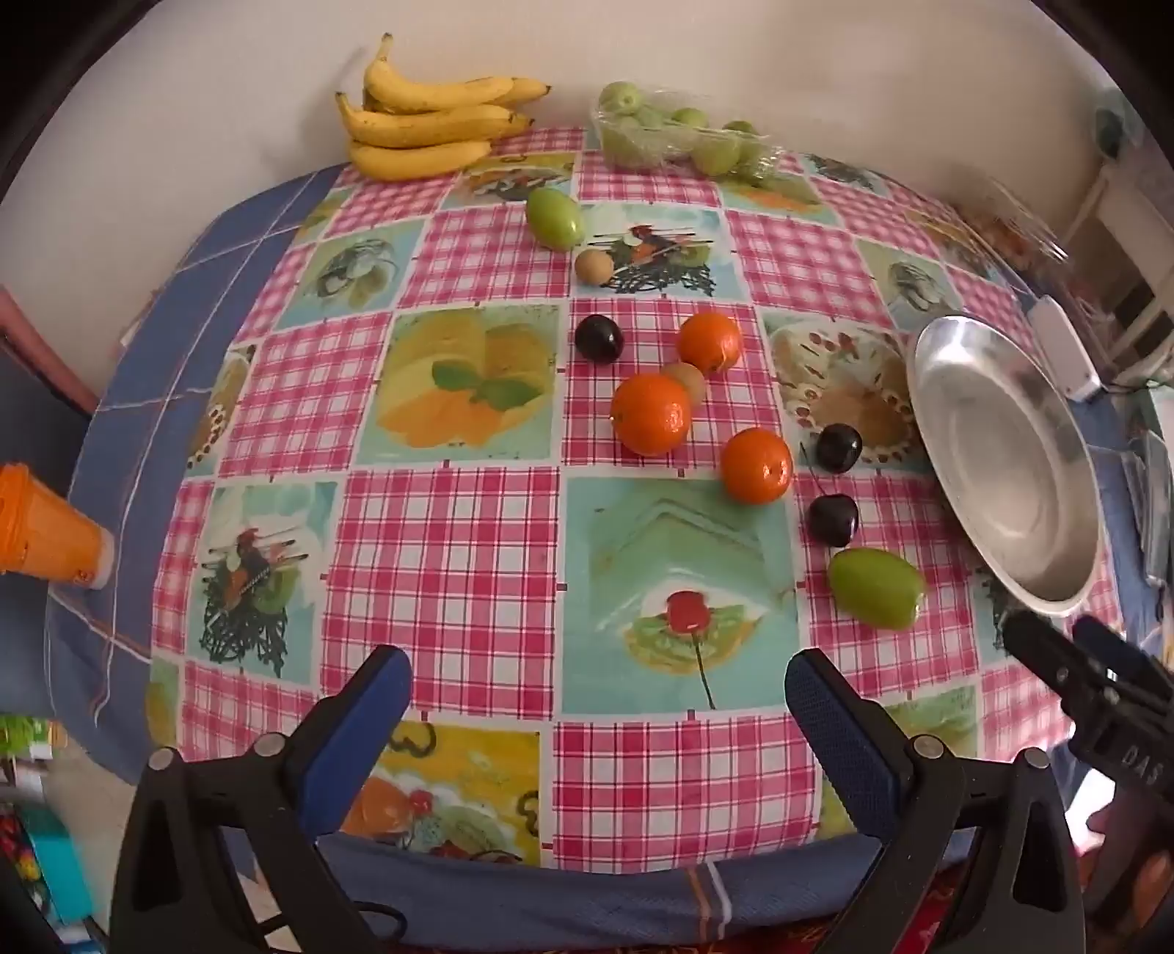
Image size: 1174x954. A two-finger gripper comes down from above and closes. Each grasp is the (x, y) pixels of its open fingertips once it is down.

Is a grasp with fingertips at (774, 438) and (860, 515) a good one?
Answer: No

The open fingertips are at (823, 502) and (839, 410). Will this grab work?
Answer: No

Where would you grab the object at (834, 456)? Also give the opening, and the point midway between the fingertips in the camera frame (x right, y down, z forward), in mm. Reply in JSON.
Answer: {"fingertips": [[803, 423], [861, 484]], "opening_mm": 46, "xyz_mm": [129, -34, 220]}

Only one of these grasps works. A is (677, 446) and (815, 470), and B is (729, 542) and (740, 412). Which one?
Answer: B

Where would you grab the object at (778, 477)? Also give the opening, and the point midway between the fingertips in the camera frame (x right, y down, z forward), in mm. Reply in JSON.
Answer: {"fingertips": [[704, 441], [796, 511]], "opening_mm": 58, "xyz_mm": [77, -20, 213]}

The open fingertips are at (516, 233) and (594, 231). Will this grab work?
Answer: Yes

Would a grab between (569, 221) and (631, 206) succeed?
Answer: No

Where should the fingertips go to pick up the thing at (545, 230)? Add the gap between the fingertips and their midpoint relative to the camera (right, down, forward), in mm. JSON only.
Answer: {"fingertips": [[519, 244], [586, 217]], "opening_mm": 57, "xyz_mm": [-30, -208, 278]}

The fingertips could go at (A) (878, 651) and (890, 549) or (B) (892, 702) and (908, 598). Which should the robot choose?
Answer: A

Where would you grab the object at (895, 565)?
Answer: [[852, 646], [870, 539]]

